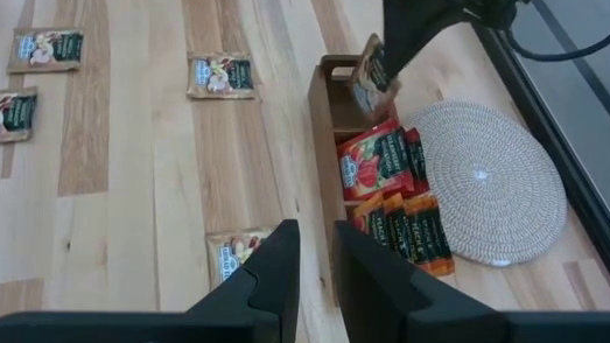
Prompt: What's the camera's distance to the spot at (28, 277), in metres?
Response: 0.307 m

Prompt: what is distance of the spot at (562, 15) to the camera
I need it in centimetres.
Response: 219.0 cm

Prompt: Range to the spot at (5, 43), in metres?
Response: 0.406 m

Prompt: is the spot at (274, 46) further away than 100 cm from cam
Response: no

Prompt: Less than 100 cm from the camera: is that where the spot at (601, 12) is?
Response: no

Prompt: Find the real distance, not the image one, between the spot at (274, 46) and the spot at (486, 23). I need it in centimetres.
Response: 23.9 cm

